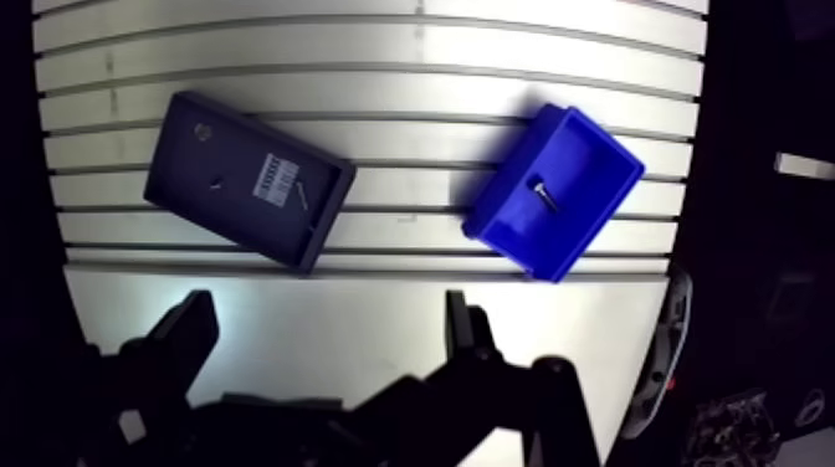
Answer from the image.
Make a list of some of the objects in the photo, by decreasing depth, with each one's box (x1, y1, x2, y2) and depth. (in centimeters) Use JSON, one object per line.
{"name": "blue plastic bin", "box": [463, 104, 644, 282], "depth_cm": 49.9}
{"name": "dark gray plastic tray", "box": [144, 92, 355, 272], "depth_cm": 49.0}
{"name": "small metal screw", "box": [194, 123, 212, 142], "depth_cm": 46.0}

